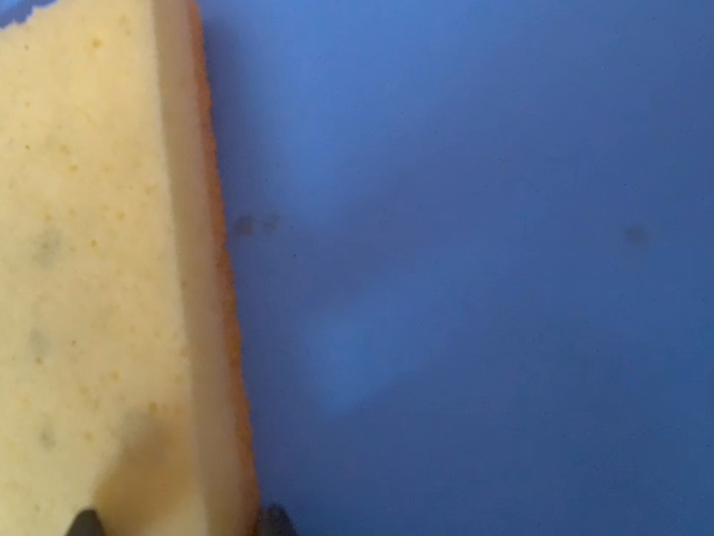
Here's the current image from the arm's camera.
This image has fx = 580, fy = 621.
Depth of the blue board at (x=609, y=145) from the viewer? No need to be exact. Somewhere near 4 in.
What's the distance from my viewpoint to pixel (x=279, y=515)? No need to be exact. Somewhere near 4 in.
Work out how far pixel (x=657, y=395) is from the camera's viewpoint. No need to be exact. That's 4 in.
